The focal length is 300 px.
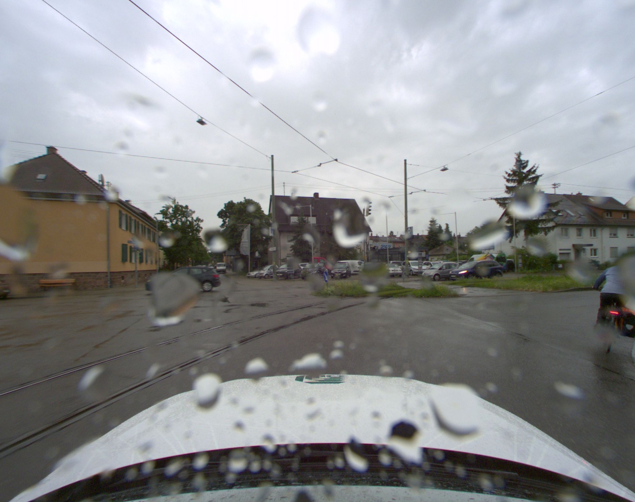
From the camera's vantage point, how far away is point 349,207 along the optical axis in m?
55.7

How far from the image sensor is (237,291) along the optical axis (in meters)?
16.6

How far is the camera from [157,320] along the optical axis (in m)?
8.19

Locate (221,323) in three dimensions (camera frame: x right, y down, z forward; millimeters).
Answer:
(-2450, 1820, 7522)

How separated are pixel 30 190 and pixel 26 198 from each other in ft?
2.37

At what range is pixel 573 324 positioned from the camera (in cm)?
716

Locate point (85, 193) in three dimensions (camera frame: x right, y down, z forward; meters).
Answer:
(-17.41, -4.19, 22.42)

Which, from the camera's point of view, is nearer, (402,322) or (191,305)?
(402,322)

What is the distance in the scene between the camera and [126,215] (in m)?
26.4

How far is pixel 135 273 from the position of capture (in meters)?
29.3

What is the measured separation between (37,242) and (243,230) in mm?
23865

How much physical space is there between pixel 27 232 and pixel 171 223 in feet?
92.9

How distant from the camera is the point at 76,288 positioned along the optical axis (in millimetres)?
21908

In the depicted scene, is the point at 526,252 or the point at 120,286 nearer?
the point at 120,286

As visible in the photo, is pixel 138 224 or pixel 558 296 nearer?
pixel 558 296

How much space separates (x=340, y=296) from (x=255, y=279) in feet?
71.5

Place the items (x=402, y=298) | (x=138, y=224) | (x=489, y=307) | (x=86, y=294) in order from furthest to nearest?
(x=138, y=224) → (x=86, y=294) → (x=402, y=298) → (x=489, y=307)

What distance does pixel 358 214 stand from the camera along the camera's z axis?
54.6 meters

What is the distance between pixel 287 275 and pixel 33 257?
63.7 ft

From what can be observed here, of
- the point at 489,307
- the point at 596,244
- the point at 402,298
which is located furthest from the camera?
the point at 596,244

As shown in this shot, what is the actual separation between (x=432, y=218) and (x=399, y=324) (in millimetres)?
72765

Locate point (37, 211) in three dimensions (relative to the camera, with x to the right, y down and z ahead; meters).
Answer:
(-19.98, -2.76, 21.30)

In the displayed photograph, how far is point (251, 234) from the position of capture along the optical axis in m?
42.2
